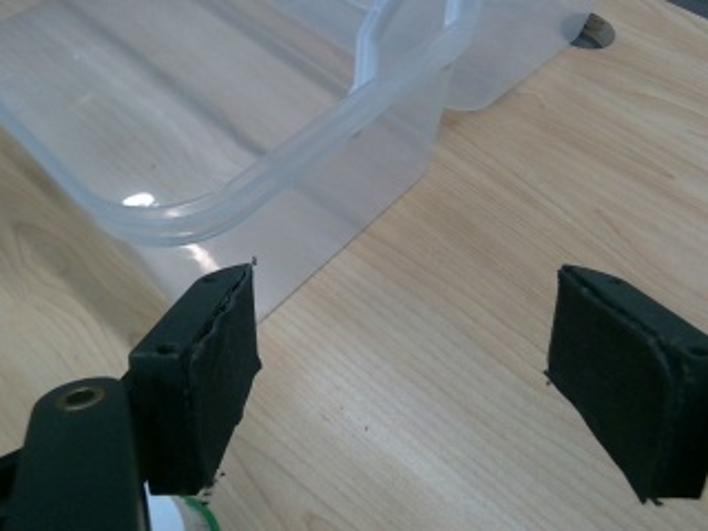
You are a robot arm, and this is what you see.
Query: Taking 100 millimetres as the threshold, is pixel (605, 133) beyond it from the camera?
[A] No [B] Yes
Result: B
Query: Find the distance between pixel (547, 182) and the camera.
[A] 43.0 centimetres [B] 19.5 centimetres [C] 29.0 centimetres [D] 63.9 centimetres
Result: C
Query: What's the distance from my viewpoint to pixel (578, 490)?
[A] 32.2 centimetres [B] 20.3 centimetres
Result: B
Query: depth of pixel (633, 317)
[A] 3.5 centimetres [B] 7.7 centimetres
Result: B
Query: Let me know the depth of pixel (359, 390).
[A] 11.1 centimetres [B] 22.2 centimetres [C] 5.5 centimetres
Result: B
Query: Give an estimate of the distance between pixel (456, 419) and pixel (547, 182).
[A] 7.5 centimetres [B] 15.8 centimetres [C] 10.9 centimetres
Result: B
